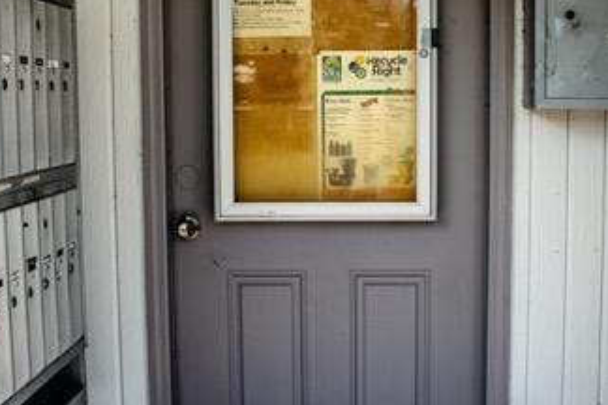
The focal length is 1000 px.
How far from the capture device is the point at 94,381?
10.8 feet

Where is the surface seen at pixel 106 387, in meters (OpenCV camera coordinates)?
(-0.65, 0.61, 3.28)

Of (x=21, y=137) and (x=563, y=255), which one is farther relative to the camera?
(x=563, y=255)

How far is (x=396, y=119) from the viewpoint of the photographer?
10.5 ft

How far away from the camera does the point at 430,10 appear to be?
314cm

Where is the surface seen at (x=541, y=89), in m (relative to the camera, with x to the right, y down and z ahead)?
(0.70, -0.33, 2.93)

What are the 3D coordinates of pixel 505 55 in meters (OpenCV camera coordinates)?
(0.63, -0.46, 3.12)

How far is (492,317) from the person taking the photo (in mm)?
3200

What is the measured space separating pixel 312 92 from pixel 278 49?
0.17 metres

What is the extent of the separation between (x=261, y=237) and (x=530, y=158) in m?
0.90

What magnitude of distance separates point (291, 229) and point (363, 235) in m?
0.23

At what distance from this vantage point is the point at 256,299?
10.9 feet

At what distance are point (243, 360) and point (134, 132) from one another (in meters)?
0.84

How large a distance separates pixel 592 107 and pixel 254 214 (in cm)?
109

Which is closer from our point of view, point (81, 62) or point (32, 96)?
point (32, 96)

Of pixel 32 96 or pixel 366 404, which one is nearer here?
pixel 32 96

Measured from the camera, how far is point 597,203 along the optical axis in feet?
10.4

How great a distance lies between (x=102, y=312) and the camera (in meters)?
3.25

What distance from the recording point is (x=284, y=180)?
10.6ft

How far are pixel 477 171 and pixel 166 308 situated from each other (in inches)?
43.6

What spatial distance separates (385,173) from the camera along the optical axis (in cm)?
321
